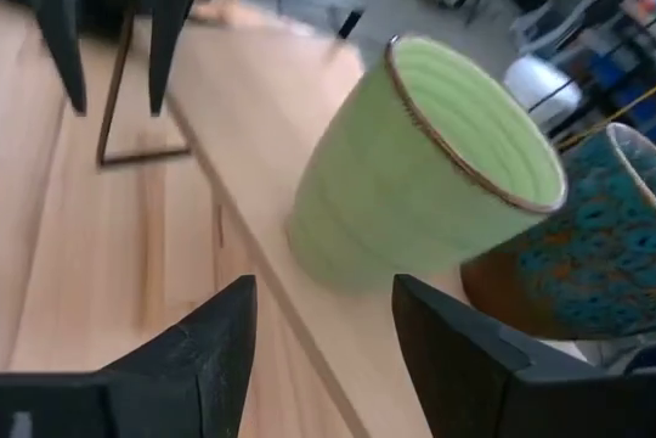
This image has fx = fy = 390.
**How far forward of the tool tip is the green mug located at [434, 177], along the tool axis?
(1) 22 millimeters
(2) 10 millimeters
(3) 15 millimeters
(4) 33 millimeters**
4

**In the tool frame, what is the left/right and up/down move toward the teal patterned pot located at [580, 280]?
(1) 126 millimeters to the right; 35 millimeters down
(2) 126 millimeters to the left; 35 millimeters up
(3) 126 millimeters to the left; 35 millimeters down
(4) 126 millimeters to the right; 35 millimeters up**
1

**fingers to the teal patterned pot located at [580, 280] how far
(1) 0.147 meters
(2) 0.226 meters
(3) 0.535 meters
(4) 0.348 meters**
1

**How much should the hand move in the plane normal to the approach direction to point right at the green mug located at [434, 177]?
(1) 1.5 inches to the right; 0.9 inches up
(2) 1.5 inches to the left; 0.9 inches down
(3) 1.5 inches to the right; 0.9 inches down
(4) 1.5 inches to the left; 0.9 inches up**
1

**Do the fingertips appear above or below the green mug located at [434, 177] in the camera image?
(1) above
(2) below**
2

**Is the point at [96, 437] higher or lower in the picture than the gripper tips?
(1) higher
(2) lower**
2

